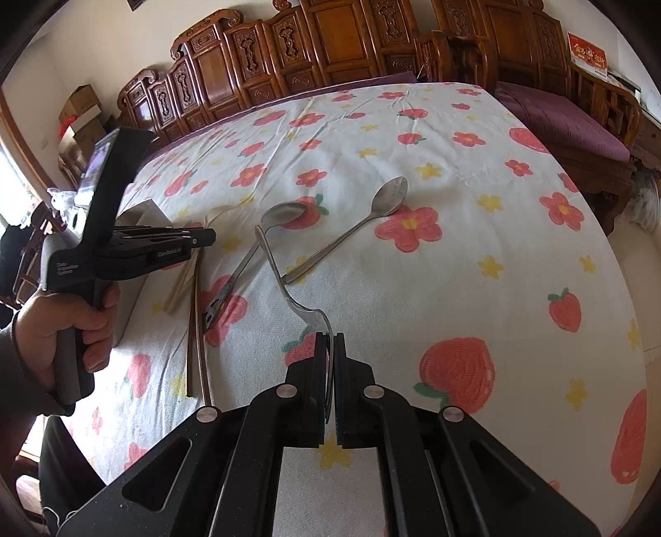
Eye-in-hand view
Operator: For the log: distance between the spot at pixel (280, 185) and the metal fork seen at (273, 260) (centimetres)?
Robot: 11.9
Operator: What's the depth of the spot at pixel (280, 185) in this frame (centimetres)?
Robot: 28.8
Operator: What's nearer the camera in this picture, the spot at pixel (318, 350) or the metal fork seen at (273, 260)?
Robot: spot at pixel (318, 350)
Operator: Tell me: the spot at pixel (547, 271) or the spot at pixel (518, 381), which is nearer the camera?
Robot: spot at pixel (518, 381)
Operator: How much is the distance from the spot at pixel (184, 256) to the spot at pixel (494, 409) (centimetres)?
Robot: 22.7
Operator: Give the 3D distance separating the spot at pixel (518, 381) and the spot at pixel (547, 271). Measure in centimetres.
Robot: 9.2
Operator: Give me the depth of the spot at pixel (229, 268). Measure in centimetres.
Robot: 23.1
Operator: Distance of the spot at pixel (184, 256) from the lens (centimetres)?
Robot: 16.2
